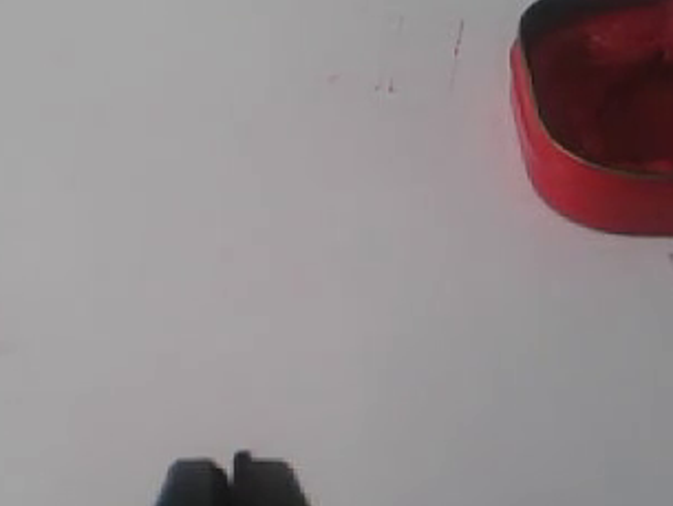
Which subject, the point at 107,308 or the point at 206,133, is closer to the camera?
the point at 107,308

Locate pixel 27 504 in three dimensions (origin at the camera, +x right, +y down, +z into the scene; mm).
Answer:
(-73, 60, 253)

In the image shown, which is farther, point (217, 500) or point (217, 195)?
point (217, 195)

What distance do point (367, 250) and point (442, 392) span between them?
55mm

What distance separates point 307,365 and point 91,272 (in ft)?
0.232

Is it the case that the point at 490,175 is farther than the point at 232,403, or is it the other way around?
the point at 490,175

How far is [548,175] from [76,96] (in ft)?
0.519

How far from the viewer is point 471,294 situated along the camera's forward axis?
311 millimetres

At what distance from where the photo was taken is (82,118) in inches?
14.10

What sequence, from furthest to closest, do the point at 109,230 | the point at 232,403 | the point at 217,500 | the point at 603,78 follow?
the point at 603,78 > the point at 109,230 > the point at 232,403 > the point at 217,500

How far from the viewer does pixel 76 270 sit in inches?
12.20

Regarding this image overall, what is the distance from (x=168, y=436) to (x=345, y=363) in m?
0.051

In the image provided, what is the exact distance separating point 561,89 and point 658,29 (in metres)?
0.044

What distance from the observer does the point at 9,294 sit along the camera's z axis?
301 mm

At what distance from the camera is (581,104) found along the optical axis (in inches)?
13.89

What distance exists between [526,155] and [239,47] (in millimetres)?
111

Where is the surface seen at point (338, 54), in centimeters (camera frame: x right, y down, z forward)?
(0.1, -7.0, 38.7)

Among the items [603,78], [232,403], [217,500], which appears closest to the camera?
[217,500]

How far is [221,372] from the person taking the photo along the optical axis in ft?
0.940

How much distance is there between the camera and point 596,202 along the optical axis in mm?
326

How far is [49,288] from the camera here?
0.304 m

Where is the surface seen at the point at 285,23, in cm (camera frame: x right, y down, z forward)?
(-1.9, -8.4, 39.9)

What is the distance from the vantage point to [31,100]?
36.3cm
